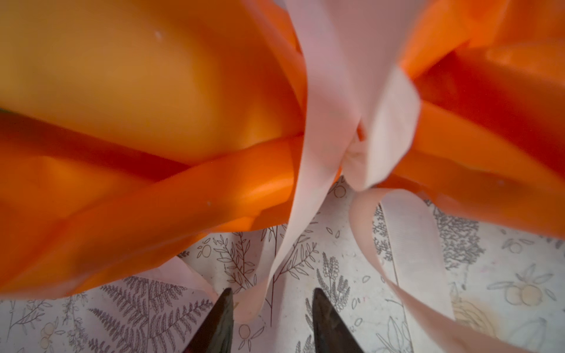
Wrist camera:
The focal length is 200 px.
Pick the farther one: the point at (x=84, y=301) or the point at (x=454, y=33). Tell me briefly. The point at (x=84, y=301).
Find the depth of the point at (x=420, y=271). Give it in meters. Tell me briefly. Close to 0.118 m.
farther from camera: the point at (x=468, y=262) or the point at (x=148, y=298)? Tell me briefly. The point at (x=148, y=298) is further away.
Which sits closer to the camera, the point at (x=211, y=320) or the point at (x=178, y=263), in this frame? Tell me briefly. Pretty sure it's the point at (x=211, y=320).
